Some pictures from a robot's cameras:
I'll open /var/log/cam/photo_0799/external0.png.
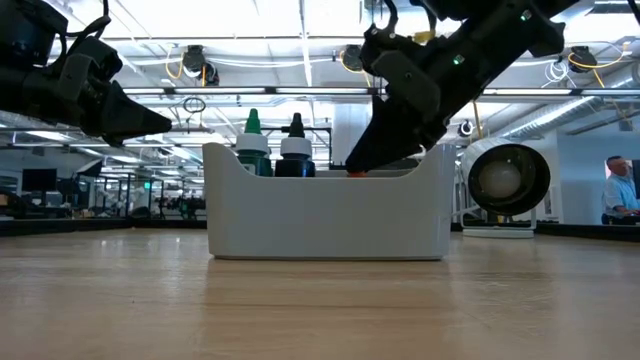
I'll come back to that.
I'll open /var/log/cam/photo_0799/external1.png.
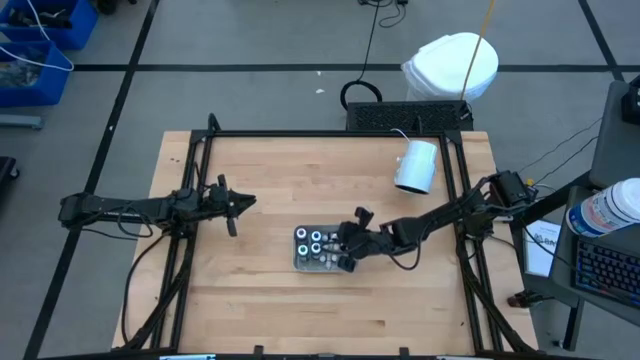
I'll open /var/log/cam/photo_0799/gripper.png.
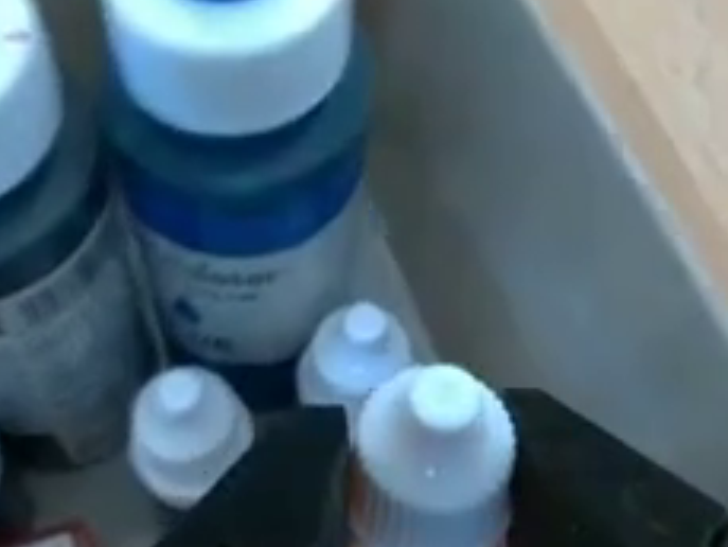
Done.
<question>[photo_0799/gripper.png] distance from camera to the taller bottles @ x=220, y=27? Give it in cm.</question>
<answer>10.5</answer>
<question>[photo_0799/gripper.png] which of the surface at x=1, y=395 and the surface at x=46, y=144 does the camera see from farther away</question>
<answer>surface at x=1, y=395</answer>
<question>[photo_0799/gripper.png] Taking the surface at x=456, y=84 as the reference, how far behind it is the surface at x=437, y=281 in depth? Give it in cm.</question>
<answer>2.9</answer>
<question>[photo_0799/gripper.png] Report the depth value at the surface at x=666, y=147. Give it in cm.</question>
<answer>22.3</answer>
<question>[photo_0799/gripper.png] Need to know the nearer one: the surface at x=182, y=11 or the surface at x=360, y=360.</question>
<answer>surface at x=182, y=11</answer>
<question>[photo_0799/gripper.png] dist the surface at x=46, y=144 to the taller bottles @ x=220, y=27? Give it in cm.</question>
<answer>2.4</answer>
